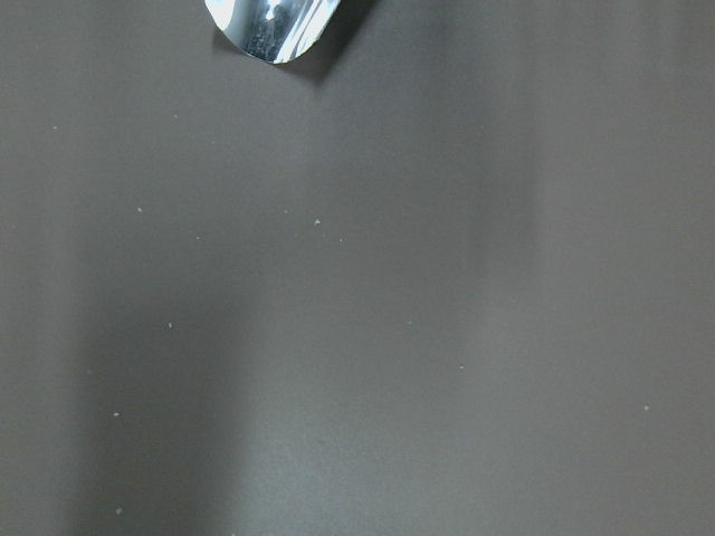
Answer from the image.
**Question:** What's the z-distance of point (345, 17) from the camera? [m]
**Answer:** 0.306 metres

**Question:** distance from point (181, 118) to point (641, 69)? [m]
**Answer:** 0.277 metres

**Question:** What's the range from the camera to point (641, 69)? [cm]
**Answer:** 31.1 centimetres

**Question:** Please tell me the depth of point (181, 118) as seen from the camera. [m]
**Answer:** 0.302 metres

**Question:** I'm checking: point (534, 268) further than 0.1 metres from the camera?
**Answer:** yes

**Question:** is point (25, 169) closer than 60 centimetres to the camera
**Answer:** yes

